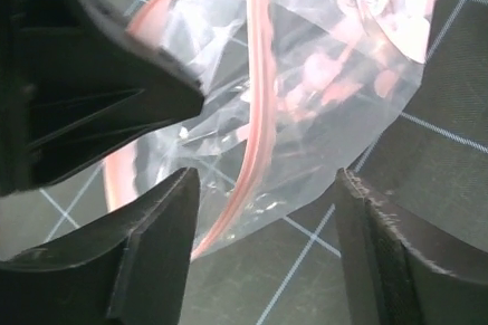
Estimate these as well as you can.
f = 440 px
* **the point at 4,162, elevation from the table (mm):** 215
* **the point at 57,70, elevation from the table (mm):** 220
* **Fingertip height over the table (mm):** 163
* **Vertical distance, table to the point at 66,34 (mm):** 228
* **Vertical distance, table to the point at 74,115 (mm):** 204
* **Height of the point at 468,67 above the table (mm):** 0
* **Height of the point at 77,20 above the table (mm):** 230
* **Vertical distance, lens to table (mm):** 296
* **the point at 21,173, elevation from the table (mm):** 207
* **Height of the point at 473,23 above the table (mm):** 0
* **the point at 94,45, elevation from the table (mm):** 219
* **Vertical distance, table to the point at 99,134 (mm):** 183
